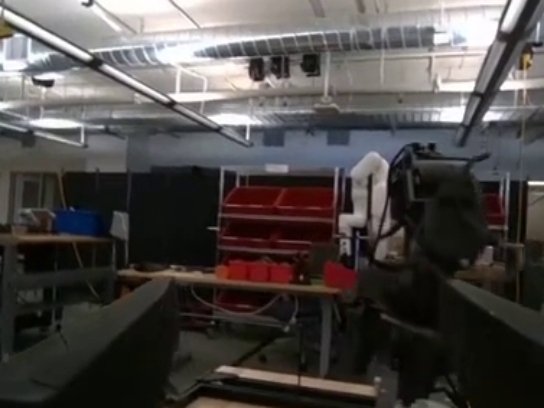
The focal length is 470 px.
What's the camera's distance to point [397, 68]? Report lengths in metres.
Its depth is about 4.29 m.
Quick one: point [192, 218] nearer the lens than point [297, 391]? Write 1 for yes and 0 for no.
0
Range to point [505, 127]? Report lengths in metres.
Somewhere near 4.71 m.
Determine whether point [374, 276] is positioned at a distance of less than 0.2 m from the camera. Write 1 for yes and 0 for no.
0
I want to know how far point [391, 74] is from the camera. Report lengths in metres.
Roughly 4.37 m from the viewpoint.
